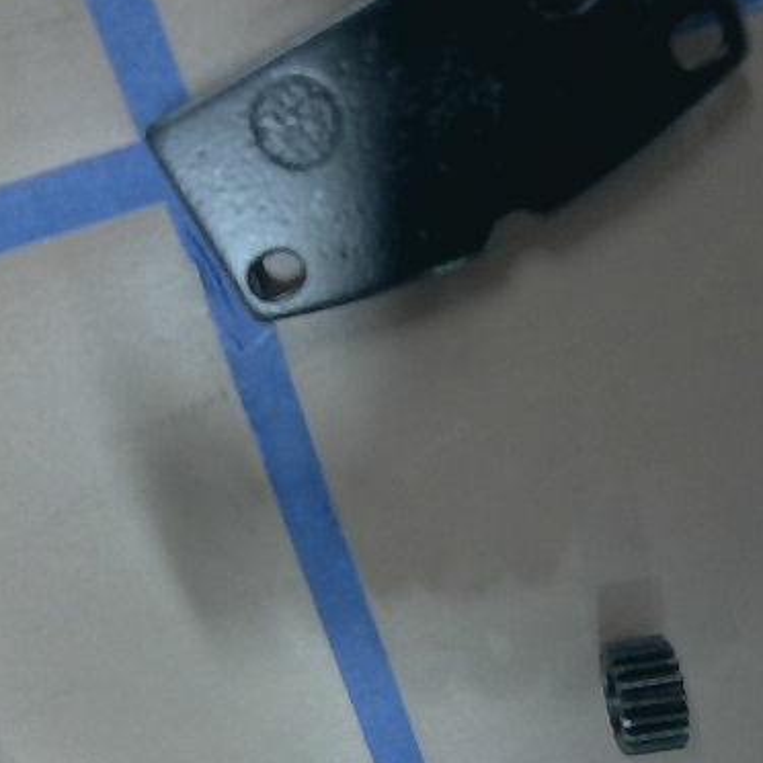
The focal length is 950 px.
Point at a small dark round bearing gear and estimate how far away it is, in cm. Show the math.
Pixel: (643, 673)
Edge pixels: (639, 639), (653, 751)
Apparent span = sqrt((653 - 639)^2 + (751 - 639)^2) = 113 px
Real span: about 2.1 cm
Distance from the camera = focal length * real span / apparent span = 950 * 2.1 / 113 = 17.7 cm
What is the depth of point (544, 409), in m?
0.175
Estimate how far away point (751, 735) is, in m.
0.201
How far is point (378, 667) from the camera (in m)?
0.192
